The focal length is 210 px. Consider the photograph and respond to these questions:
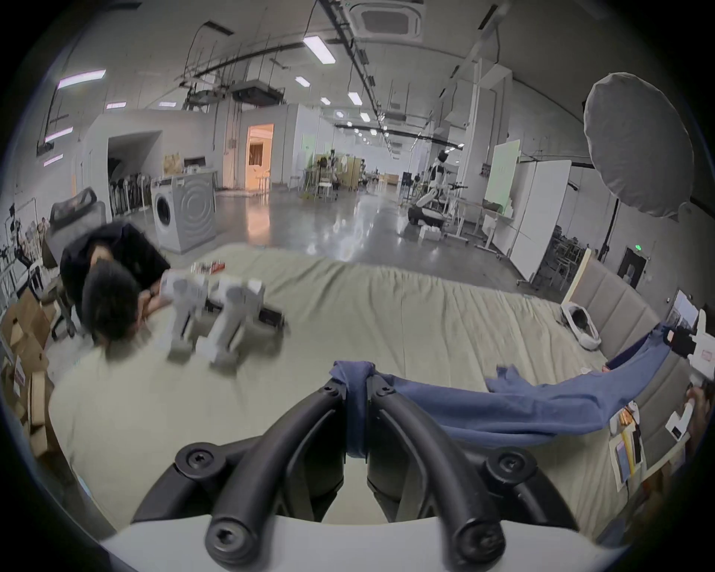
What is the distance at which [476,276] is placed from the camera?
7.404ft

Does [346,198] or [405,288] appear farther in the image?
[346,198]

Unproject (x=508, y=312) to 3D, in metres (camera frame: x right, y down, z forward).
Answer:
(0.634, 0.105, 0.739)

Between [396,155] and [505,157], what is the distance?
3.698m

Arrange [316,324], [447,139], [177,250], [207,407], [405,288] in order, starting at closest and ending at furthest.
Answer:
1. [207,407]
2. [316,324]
3. [405,288]
4. [177,250]
5. [447,139]

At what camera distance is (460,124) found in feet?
15.514

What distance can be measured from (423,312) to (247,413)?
1.881 ft

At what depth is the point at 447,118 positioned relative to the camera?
475.0cm

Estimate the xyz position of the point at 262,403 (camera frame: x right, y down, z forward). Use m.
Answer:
(-0.178, 0.219, 0.334)

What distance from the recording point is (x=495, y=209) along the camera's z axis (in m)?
2.972

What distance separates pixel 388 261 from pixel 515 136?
5.703 m

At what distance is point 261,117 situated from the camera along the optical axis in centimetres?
475.5

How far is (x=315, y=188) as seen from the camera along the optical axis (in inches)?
195.89

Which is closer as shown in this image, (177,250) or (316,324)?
(316,324)

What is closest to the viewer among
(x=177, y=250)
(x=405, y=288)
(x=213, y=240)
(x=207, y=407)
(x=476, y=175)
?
(x=207, y=407)

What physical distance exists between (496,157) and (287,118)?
227.78 inches

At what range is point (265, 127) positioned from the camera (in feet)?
16.334

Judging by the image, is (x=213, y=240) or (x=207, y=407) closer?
(x=207, y=407)

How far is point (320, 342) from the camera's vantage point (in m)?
0.506

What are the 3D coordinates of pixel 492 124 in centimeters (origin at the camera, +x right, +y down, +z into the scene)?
(345.9, -418.3, 360.0)

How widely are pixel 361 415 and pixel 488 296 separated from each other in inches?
37.15

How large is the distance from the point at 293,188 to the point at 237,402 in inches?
265.09

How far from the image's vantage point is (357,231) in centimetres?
316.3
